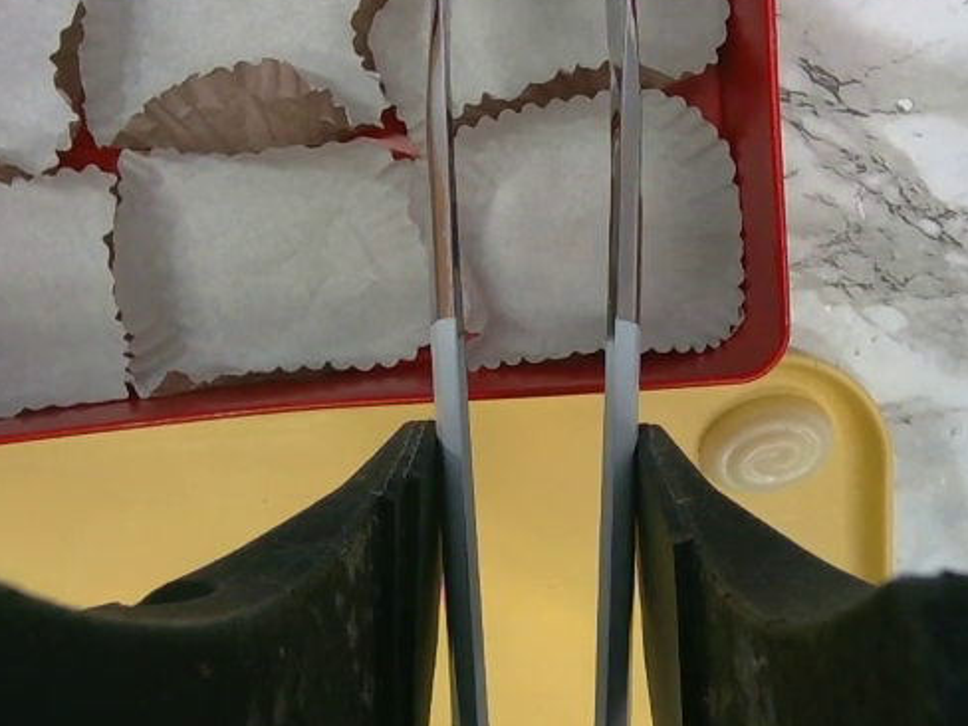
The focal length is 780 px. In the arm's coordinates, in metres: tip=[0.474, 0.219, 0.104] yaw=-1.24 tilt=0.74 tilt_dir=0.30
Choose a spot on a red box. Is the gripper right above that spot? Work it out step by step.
Red box: at (736, 92)
Where the gripper would land: (541, 413)
Error right in the picture ≈ 0.050 m
Error up in the picture ≈ 0.074 m
Picture right, in the arm's axes = (cos(yaw), sin(yaw)) = (cos(-1.24), sin(-1.24)) = (0.325, -0.946)
Picture up, in the arm's axes = (-sin(yaw), cos(yaw)) = (0.946, 0.325)
Move = error right × picture right + error up × picture up = 0.050 × (0.325, -0.946) + 0.074 × (0.946, 0.325) = (0.086, -0.023) m
Target = tip + move = (0.474, 0.219) + (0.086, -0.023) = (0.560, 0.196) m
Length of the move = √(0.086² + (-0.023)²) = 0.089 m
Lined up (within 0.02 m)? 0.089 ≥ 0.02, so no
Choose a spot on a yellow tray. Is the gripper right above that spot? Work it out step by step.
Yellow tray: at (94, 518)
Where the gripper would land: (541, 413)
Error right in the picture ≈ -0.139 m
Error up in the picture ≈ -0.043 m
Picture right, in the arm's axes = (cos(yaw), sin(yaw)) = (cos(-1.24), sin(-1.24)) = (0.325, -0.946)
Picture up, in the arm's axes = (-sin(yaw), cos(yaw)) = (0.946, 0.325)
Move = error right × picture right + error up × picture up = -0.139 × (0.325, -0.946) + (-0.043) × (0.946, 0.325) = (-0.086, 0.118) m
Target = tip + move = (0.474, 0.219) + (-0.086, 0.118) = (0.388, 0.337) m
Length of the move = √((-0.086)² + 0.118²) = 0.146 m
Lined up (within 0.02 m)? 0.146 ≥ 0.02, so no
